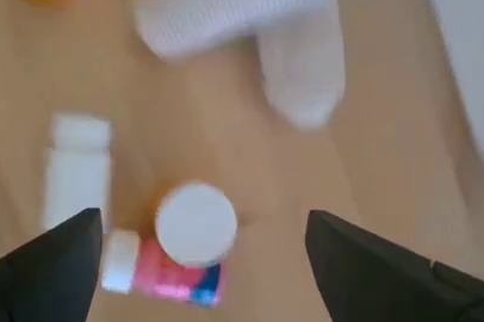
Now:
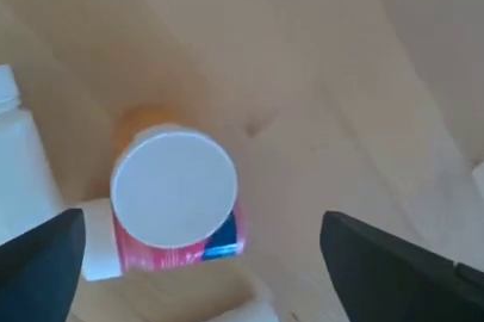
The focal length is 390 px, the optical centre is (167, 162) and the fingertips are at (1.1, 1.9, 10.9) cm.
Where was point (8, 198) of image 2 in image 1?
[80, 203]
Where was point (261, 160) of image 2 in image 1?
[245, 244]
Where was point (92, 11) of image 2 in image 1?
[167, 112]
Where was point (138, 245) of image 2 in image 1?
[152, 264]
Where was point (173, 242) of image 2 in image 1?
[185, 256]
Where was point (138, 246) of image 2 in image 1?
[151, 266]
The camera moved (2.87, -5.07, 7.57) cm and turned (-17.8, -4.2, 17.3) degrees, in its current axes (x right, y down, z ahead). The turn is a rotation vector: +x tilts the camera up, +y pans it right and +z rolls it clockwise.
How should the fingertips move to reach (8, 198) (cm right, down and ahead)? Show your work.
In image 1: (80, 203)
Lens distortion: small
With the camera's turn undone = (80, 203) rotated by (17.8, 4.2, -17.3) degrees = (107, 103)
Disparity in x = 107 - 8 = 99 px
Pixels from centre = 107 - 167 = -60 px
Depth = (focal length · move right - pixels from centre · move ahead) / disparity = (390 · 2.87 - (-60) · 7.57) / 99 = (1119.3 - (-454.2)) / 99 = 1573.5 / 99 = 15.9 cm
Right of the camera = (x - centre x) · depth / focal length = (8 - 167) · 15.9 / 390 = -6.5 cm
Down from the camera = (y - centre y) · depth / focal length = (198 - 162) · 15.9 / 390 = 1.5 cm
Offset = (right, down, depth) - fingertips = (-6.5, 1.5, 15.9) - (1.1, 1.9, 10.9) = (-7.6, -0.4, 5.0) cm
Would the fingertips close on that exact spot? no
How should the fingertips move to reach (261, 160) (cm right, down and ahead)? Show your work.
In image 1: (245, 244)
Lens distortion: small
With the camera's turn undone = (245, 244) rotated by (17.8, 4.2, -17.3) degrees = (277, 92)
Disparity in y = 92 - 160 = -68 px
Pixels from centre = 92 - 162 = -70 px
Depth = (focal length · move down - pixels from centre · move ahead) / disparity = (390 · (-5.07) - (-70) · 7.57) / (-68) = (-1977.3 - (-529.9)) / (-68) = -1447.4 / (-68) = 21.3 cm
Right of the camera = (x - centre x) · depth / focal length = (261 - 167) · 21.3 / 390 = 5.1 cm
Down from the camera = (y - centre y) · depth / focal length = (160 - 162) · 21.3 / 390 = -0.1 cm
Offset = (right, down, depth) - fingertips = (5.1, -0.1, 21.3) - (1.1, 1.9, 10.9) = (4.0, -2.0, 10.4) cm
Would the fingertips close on that exact spot? no
